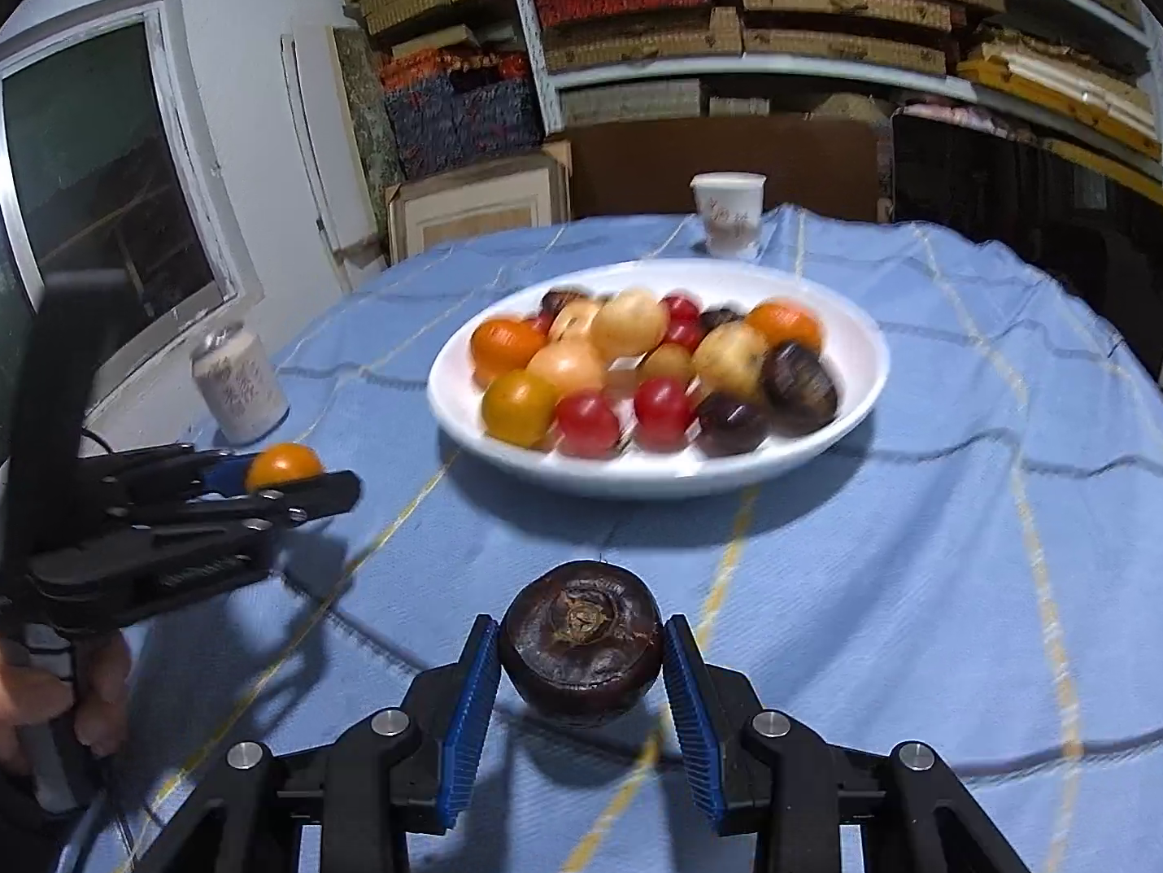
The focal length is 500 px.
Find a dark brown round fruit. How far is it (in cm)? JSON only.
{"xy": [581, 632], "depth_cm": 11.6}
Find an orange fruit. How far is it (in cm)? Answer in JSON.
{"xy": [781, 320], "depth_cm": 23.7}
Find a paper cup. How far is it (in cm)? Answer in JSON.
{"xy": [726, 195], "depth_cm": 39.9}
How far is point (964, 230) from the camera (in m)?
0.801
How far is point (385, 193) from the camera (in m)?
1.357
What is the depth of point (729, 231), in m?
0.426
